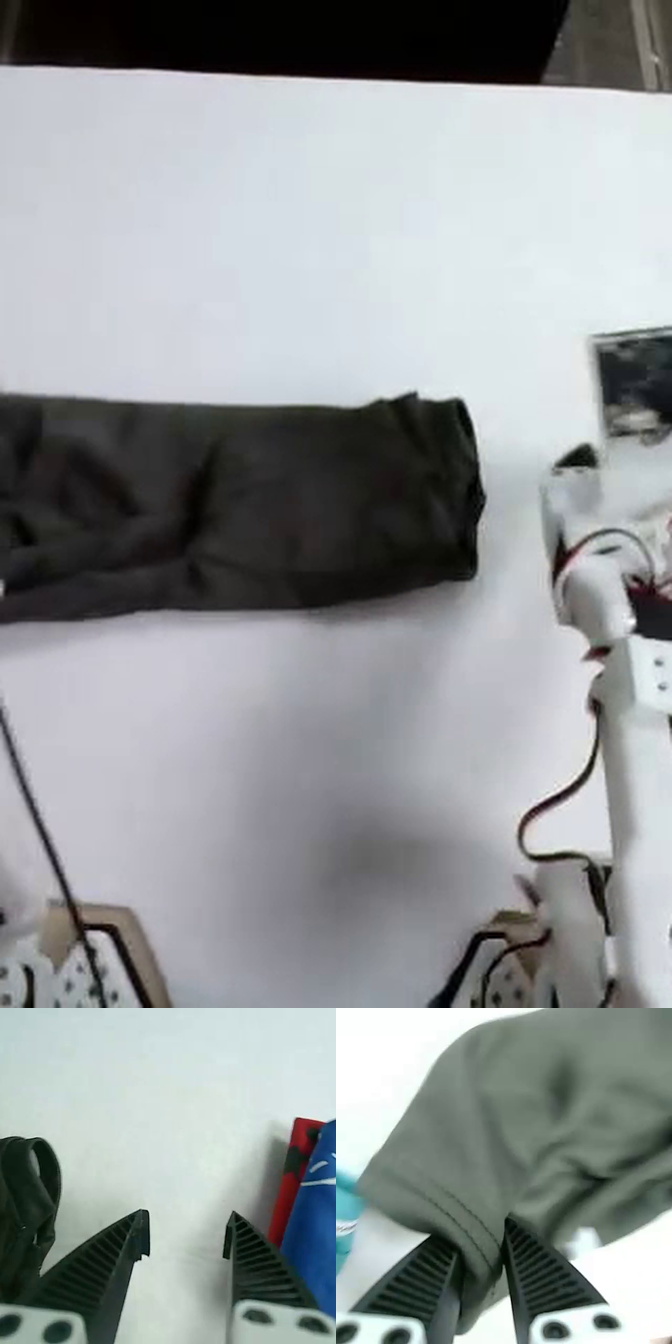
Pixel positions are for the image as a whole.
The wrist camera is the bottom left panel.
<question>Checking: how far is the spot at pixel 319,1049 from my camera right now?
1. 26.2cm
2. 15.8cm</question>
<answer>1. 26.2cm</answer>
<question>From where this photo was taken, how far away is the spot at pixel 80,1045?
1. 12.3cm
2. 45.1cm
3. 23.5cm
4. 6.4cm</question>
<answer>3. 23.5cm</answer>
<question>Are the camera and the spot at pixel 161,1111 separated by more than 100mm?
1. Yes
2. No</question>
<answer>1. Yes</answer>
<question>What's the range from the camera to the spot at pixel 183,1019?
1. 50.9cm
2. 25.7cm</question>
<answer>2. 25.7cm</answer>
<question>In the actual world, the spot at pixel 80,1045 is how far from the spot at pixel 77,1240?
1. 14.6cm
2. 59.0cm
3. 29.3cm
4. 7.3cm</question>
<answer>1. 14.6cm</answer>
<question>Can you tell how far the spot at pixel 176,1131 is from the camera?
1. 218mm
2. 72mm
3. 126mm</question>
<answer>1. 218mm</answer>
